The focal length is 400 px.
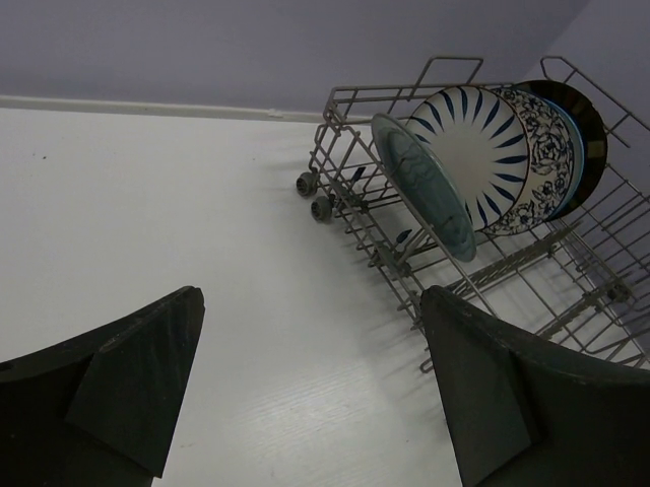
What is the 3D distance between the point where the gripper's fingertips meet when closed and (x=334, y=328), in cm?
34.8

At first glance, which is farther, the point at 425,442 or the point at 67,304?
the point at 425,442

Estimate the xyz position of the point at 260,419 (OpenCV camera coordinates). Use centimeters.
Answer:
(-6.7, 17.0, 39.5)

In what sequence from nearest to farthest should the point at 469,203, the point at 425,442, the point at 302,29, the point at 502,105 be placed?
the point at 425,442 < the point at 502,105 < the point at 469,203 < the point at 302,29

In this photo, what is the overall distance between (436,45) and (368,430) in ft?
2.159

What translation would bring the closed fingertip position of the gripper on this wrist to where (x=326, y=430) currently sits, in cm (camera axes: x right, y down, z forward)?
(0.4, 17.3, 26.3)

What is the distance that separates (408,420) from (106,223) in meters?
0.416

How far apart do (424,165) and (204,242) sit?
10.91 inches

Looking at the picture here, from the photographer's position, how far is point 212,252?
1.597 feet

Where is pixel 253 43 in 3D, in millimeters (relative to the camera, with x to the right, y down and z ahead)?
(-112, -310, 594)

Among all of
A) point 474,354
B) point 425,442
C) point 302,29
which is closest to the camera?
point 474,354

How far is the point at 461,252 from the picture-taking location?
0.468 m

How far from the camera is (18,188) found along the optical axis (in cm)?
44.4

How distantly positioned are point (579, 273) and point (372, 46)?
0.548 metres

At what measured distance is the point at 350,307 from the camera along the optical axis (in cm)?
51.4

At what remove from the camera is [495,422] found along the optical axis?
87 mm

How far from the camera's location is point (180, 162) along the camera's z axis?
1.804 ft

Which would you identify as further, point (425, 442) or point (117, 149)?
point (117, 149)

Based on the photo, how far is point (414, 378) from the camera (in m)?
0.487

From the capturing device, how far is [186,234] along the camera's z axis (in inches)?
19.21

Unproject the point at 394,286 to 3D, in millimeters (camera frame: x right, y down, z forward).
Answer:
(94, 53, 562)

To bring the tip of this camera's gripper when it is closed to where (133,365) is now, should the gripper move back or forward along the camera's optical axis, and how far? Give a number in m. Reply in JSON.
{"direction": "back", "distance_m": 0.052}

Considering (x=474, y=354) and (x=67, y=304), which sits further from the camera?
(x=67, y=304)

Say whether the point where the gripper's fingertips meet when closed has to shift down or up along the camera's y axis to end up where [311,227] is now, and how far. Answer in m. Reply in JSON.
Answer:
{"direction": "up", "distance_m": 0.047}

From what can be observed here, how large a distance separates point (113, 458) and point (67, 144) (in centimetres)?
53.1

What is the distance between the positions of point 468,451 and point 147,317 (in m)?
0.093

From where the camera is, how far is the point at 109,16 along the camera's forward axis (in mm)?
494
